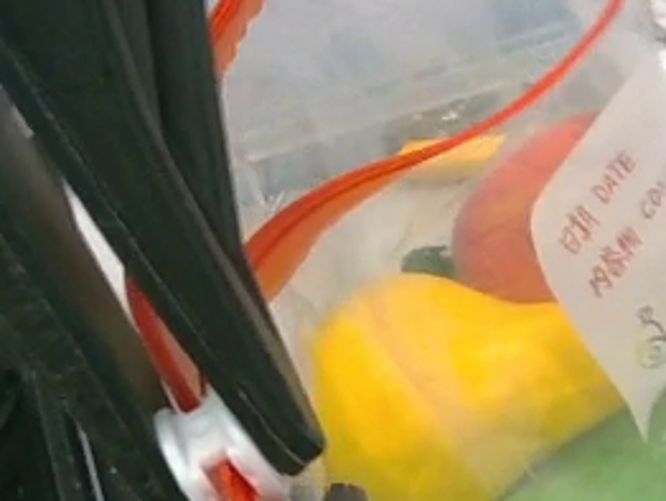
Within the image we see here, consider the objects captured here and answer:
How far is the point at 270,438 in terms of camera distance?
10.7 cm

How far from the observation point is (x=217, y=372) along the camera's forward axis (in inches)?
4.11

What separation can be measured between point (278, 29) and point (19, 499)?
283 millimetres

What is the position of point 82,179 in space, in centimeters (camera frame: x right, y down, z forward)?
(-2.4, -0.7, 9.7)

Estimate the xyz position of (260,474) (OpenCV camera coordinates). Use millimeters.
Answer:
(-8, 25, 108)

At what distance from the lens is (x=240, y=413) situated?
0.106 m

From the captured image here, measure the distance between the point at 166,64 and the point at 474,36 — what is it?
1.273 ft

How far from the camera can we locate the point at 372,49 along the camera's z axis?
0.523 meters

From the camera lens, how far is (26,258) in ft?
0.322

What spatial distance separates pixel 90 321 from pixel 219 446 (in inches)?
0.75

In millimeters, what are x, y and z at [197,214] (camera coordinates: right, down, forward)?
(-14, -3, 102)

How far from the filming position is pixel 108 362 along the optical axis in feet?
0.339

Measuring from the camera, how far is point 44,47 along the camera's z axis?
0.092m

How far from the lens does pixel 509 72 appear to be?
0.469m

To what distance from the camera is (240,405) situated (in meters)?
0.106
